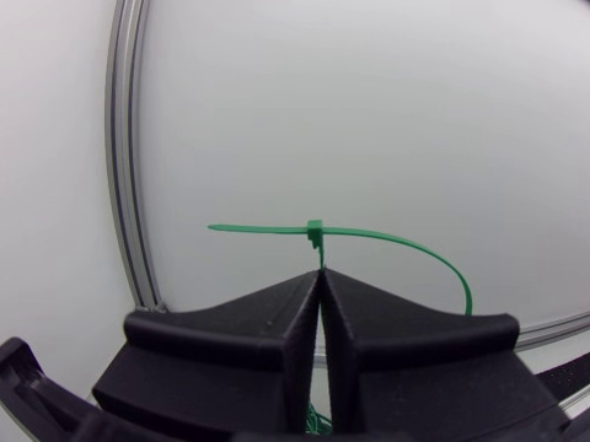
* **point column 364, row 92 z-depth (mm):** 327
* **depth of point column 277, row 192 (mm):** 394
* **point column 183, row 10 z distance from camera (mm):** 306
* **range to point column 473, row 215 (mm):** 368
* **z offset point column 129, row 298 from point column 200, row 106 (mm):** 81
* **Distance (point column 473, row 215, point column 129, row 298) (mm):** 609
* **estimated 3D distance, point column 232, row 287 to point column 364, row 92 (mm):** 371
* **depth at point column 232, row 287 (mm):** 464
